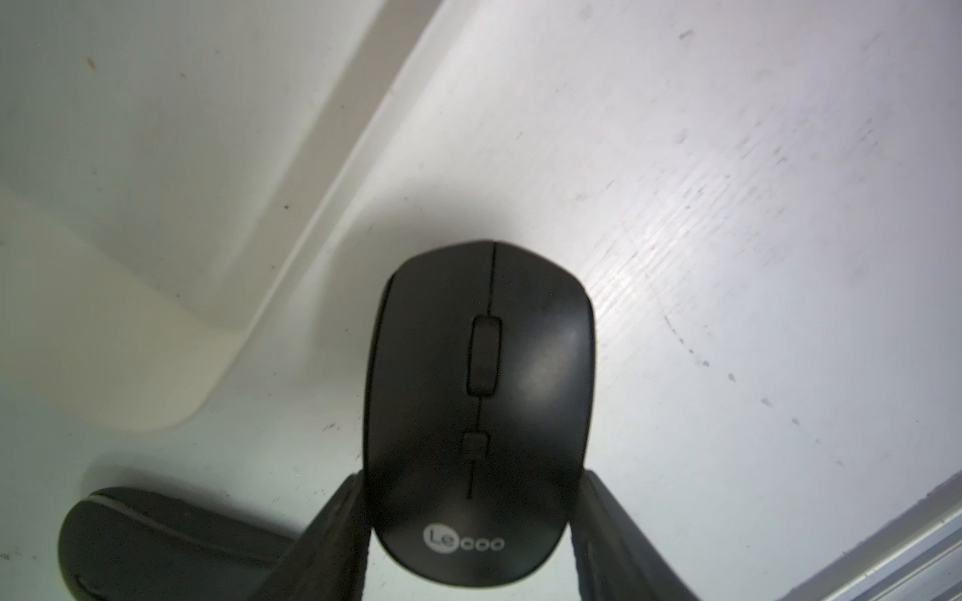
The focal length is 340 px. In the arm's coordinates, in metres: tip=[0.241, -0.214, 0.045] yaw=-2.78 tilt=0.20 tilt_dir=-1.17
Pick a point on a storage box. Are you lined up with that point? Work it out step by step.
Storage box: at (119, 364)
Spot straight below the gripper: (477, 486)
Gap right in the image ≈ -0.134 m
Gap up in the image ≈ 0.018 m
Image right, in the arm's axes = (cos(yaw), sin(yaw)) = (cos(-2.78), sin(-2.78)) = (-0.935, -0.354)
Image up, in the arm's axes = (-sin(yaw), cos(yaw)) = (0.354, -0.935)
Move = gap right × image right + gap up × image up = -0.134 × (-0.935, -0.354) + 0.018 × (0.354, -0.935) = (0.132, 0.031) m
Target = tip + move = (0.241, -0.214) + (0.132, 0.031) = (0.373, -0.183) m
Length of the move = √(0.132² + 0.031²) = 0.136 m
Lined up (within 0.02 m)? 0.136 ≥ 0.02, so no
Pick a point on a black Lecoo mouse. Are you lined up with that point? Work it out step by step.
Black Lecoo mouse: at (481, 406)
Spot straight below the gripper: (477, 486)
Gap right in the image ≈ 0.001 m
Gap up in the image ≈ 0.025 m
Image right, in the arm's axes = (cos(yaw), sin(yaw)) = (cos(-2.78), sin(-2.78)) = (-0.935, -0.354)
Image up, in the arm's axes = (-sin(yaw), cos(yaw)) = (0.354, -0.935)
Move = gap right × image right + gap up × image up = 0.001 × (-0.935, -0.354) + 0.025 × (0.354, -0.935) = (0.008, -0.024) m
Target = tip + move = (0.241, -0.214) + (0.008, -0.024) = (0.249, -0.238) m
Length of the move = √(0.008² + (-0.024)²) = 0.025 m
Lined up (within 0.02 m)? 0.025 ≥ 0.02, so no
